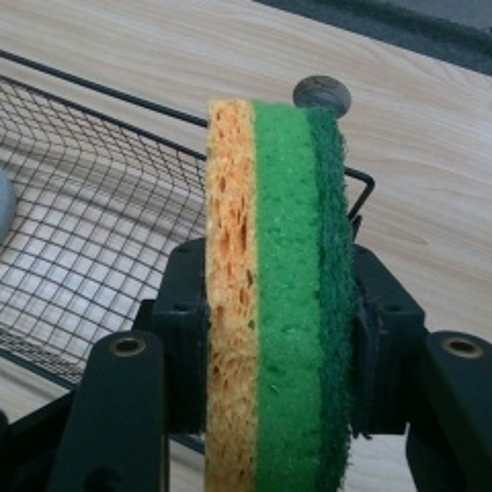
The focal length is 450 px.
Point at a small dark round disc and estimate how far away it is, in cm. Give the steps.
Position in the image: (322, 95)
Opposite edges: (295, 85), (352, 103)
Size in pixels = √((352 - 295)² + (103 - 85)²) = 60 px
True size ≈ 5.1 cm
Distance = focal length × true size / size in pixels = 450 × 5.1 / 60 = 38.2 cm
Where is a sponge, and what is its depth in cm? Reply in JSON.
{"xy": [277, 285], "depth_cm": 7.8}
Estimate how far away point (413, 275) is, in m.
0.314
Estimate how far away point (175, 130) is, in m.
0.360
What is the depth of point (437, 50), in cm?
119.2
